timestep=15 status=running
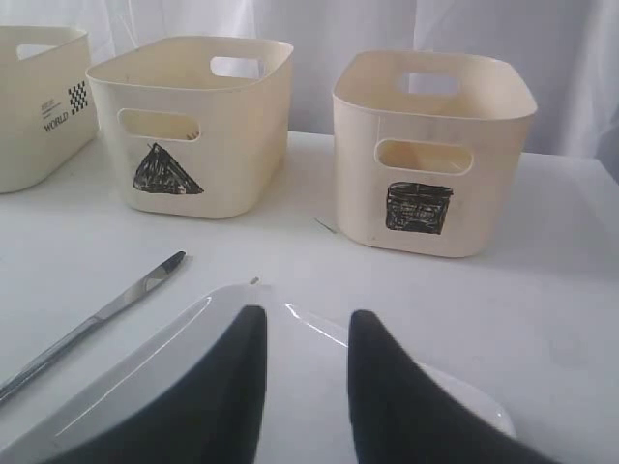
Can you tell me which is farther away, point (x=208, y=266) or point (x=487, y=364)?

point (x=208, y=266)

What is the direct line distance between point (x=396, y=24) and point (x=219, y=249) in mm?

458

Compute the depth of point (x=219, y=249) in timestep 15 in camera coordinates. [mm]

477

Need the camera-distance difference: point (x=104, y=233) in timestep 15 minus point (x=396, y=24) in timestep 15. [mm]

-217

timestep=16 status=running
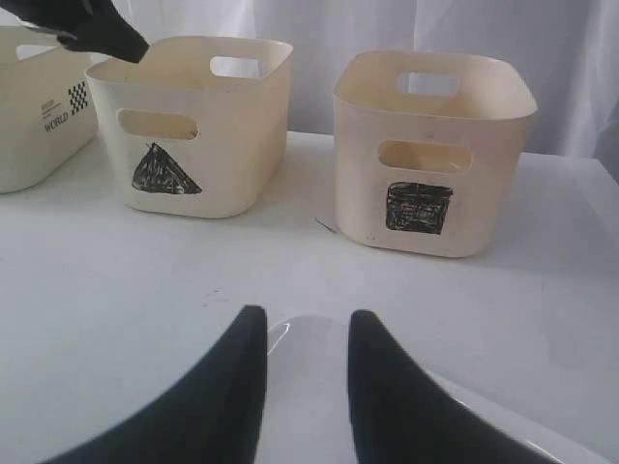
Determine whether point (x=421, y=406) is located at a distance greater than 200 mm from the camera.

Nope.

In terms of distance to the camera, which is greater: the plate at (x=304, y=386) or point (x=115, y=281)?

point (x=115, y=281)

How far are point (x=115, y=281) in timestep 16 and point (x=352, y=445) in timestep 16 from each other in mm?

256

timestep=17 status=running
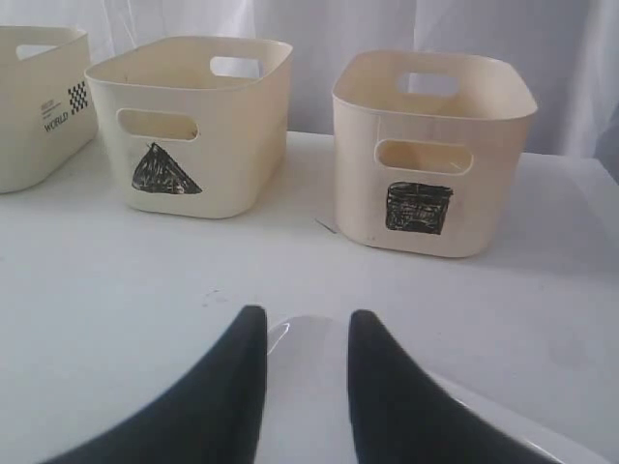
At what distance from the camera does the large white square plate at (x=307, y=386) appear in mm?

332

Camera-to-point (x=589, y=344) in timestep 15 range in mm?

371

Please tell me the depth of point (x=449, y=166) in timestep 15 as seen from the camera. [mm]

460

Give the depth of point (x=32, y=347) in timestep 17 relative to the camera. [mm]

363

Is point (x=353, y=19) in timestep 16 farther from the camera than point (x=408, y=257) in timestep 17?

Yep.

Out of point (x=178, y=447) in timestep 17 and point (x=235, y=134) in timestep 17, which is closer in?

point (x=178, y=447) in timestep 17

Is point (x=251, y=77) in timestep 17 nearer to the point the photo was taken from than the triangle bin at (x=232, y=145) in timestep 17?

Nope.

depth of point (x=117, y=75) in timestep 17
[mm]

546

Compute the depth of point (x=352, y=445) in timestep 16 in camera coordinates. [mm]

294

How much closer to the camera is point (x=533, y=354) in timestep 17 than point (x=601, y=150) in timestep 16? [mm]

386

